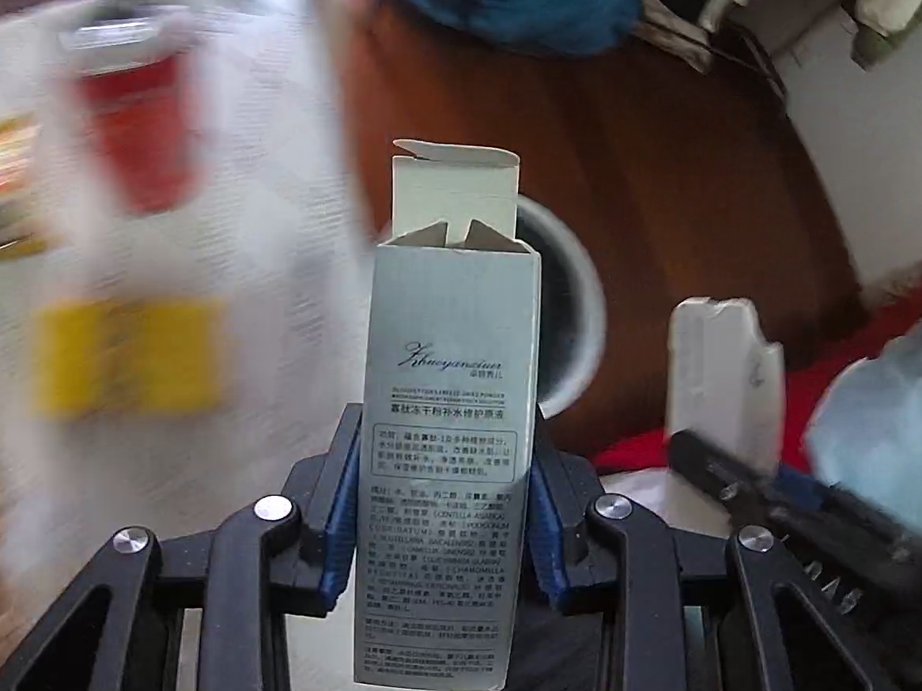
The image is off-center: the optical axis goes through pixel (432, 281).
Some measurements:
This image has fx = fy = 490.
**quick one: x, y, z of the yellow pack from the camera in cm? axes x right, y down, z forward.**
(-16.1, 3.5, 21.4)

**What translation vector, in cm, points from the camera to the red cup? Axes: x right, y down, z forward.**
(-13.1, -7.1, 18.0)

